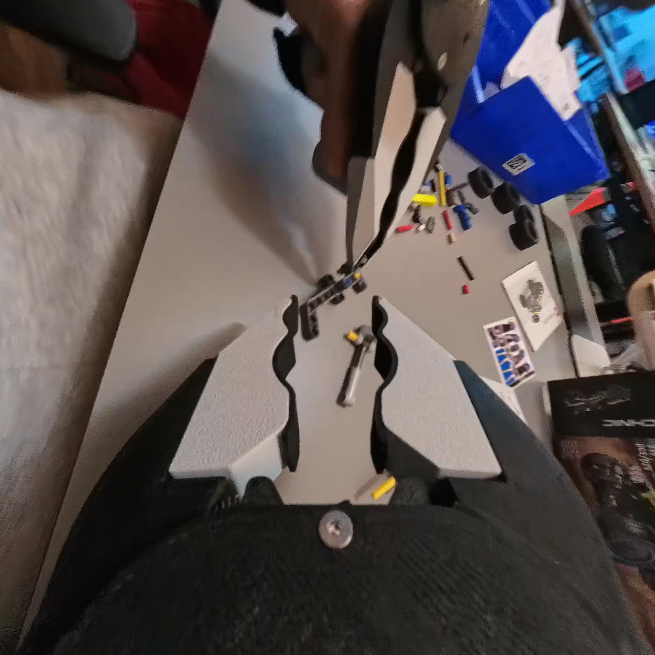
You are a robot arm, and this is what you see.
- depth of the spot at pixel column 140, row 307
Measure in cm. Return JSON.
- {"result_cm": 15.2}
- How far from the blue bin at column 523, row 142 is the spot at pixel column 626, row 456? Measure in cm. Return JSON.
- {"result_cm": 41.7}
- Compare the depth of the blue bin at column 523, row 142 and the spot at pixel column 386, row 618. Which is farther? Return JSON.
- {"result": "blue bin at column 523, row 142"}
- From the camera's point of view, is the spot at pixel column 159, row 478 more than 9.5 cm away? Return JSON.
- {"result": false}
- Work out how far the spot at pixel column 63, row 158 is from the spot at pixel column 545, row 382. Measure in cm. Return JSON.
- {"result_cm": 53.5}
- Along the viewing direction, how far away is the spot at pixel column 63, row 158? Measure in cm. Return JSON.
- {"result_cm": 20.1}
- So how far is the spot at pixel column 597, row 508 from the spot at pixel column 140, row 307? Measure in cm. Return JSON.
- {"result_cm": 45.2}
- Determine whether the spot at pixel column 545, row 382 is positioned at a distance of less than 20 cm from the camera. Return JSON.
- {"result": false}
